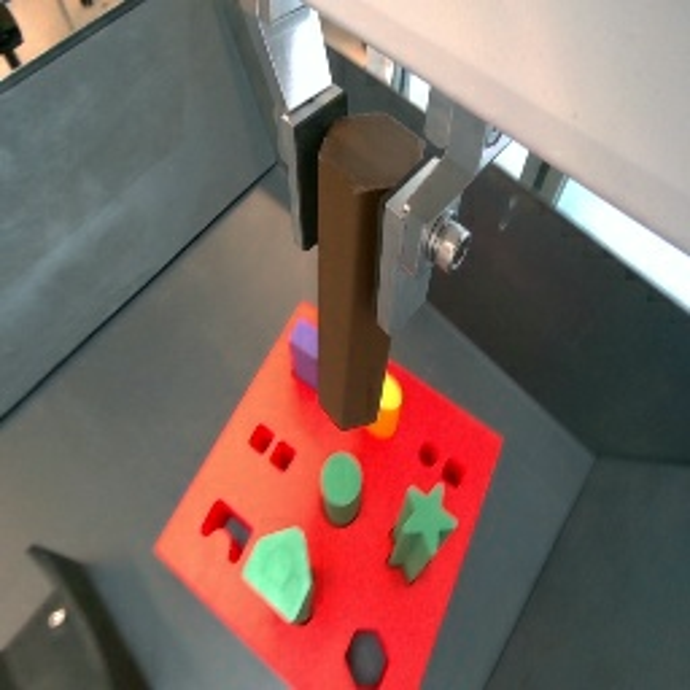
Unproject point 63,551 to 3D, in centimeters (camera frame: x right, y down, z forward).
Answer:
(-27.1, 15.3, 41.2)

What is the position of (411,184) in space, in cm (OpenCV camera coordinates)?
(2.0, -3.3, 11.7)

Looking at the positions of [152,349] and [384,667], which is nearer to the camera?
[384,667]

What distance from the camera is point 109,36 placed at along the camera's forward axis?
0.495 metres

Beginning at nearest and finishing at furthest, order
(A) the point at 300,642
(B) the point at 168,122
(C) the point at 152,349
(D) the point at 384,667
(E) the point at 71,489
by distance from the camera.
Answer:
(A) the point at 300,642 < (D) the point at 384,667 < (E) the point at 71,489 < (C) the point at 152,349 < (B) the point at 168,122

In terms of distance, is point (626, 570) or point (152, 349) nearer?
point (626, 570)

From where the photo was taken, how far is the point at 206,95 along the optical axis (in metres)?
0.552

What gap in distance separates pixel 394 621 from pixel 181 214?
436 millimetres

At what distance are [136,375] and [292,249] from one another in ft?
0.725

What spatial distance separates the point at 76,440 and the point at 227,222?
0.269 meters

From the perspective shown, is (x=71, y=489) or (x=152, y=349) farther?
(x=152, y=349)

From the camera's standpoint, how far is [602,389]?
401 millimetres

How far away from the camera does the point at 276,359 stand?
431 mm

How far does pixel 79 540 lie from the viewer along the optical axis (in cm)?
41.6

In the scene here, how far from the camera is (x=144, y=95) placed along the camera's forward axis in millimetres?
516

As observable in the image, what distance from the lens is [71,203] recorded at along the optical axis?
19.04 inches

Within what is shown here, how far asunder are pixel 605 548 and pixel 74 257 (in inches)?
23.45

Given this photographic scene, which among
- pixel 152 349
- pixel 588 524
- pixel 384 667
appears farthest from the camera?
pixel 152 349

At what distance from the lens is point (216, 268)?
539 millimetres

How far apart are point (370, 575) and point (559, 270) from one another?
0.266 metres

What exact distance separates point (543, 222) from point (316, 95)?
312 mm

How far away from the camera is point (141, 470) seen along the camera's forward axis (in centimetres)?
44.1

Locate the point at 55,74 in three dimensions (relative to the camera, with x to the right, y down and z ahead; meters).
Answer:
(-0.319, -0.230, 0.471)
